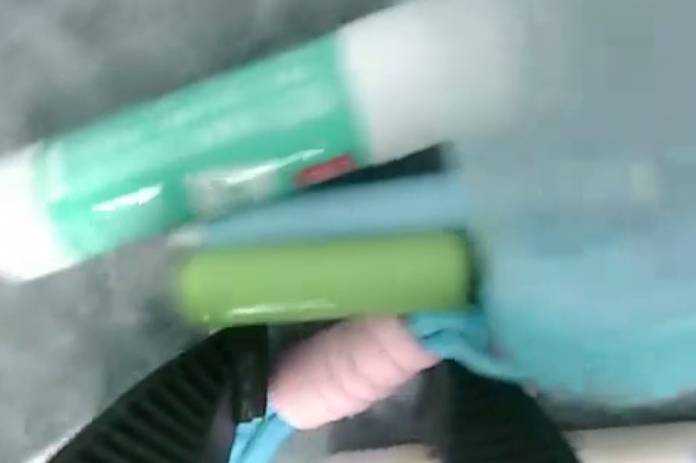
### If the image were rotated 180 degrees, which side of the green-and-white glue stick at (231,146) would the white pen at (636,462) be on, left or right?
Left.

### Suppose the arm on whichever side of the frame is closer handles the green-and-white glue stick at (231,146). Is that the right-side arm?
No.

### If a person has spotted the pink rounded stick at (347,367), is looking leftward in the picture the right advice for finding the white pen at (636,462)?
No.

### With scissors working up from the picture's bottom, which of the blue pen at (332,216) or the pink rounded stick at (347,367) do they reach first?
The pink rounded stick.

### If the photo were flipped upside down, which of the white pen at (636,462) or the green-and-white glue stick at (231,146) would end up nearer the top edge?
The white pen.

